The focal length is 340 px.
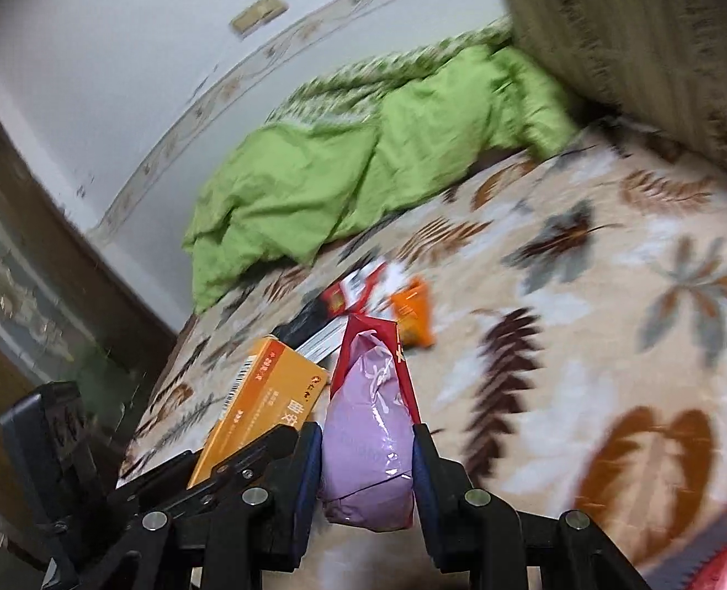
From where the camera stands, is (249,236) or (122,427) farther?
(122,427)

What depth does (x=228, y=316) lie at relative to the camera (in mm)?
790

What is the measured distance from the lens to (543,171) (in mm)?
490

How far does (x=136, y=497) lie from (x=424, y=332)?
0.942 feet

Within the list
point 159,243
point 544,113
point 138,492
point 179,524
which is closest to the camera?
point 179,524

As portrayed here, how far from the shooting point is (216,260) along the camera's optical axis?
82.8cm

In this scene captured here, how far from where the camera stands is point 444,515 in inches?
2.60

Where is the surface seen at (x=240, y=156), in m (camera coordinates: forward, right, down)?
(0.811, -0.323, -0.380)

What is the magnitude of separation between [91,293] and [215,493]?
129.2 cm

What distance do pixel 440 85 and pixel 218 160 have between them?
2.414 ft

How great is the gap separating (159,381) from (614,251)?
993 mm

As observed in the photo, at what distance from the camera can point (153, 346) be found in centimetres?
115.3

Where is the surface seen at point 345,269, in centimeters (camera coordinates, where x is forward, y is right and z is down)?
(61.1, -3.2, -4.7)

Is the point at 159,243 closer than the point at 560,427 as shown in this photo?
No

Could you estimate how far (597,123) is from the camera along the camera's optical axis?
0.516 metres

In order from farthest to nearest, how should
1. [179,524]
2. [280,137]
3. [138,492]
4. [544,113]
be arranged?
[280,137], [544,113], [138,492], [179,524]

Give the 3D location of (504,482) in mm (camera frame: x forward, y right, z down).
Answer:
(188, 96, 123)

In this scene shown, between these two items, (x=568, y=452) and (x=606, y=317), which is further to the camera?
(x=606, y=317)

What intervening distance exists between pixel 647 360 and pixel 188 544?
282 millimetres

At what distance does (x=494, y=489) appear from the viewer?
18.9 cm

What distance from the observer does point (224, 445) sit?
0.491ft

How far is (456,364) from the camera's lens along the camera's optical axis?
0.988ft

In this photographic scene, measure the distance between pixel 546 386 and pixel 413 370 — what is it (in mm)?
139
